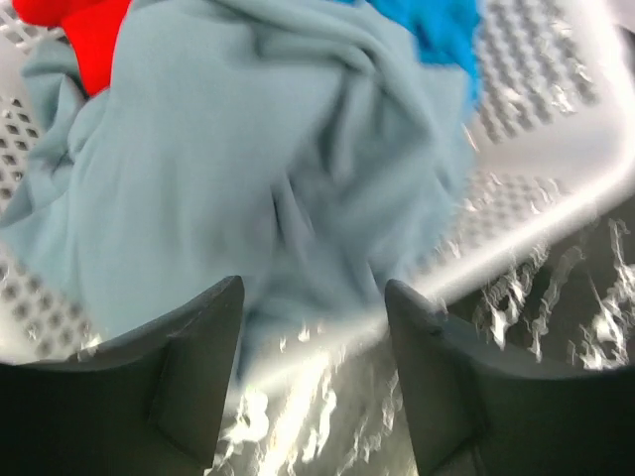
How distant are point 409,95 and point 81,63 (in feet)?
0.602

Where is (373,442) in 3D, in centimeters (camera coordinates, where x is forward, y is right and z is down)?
(29.8, 4.2, 15.6)

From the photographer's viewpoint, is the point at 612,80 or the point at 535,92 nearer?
the point at 612,80

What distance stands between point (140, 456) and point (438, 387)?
0.058m

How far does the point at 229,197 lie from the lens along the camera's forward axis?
5.91 inches

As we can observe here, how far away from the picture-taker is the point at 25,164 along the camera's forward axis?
0.683 ft

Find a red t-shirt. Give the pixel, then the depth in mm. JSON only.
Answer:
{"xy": [80, 25], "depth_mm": 204}

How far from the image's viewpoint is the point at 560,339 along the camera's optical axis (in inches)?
12.62

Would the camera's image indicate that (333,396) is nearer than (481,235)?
No

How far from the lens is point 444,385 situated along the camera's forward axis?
0.075 meters

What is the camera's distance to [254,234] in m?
0.158

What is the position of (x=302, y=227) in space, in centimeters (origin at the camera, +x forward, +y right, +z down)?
(16.0, -0.7, -0.6)

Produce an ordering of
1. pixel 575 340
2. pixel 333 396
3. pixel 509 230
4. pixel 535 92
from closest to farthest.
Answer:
pixel 509 230, pixel 535 92, pixel 333 396, pixel 575 340

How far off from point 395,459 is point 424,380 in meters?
0.253

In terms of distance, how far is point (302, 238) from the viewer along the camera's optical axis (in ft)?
0.529

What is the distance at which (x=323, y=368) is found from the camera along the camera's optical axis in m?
0.293

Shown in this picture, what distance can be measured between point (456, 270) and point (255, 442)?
0.200 meters

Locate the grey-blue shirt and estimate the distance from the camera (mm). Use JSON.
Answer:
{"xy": [248, 150], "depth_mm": 146}

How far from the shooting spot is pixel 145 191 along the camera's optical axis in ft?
0.514
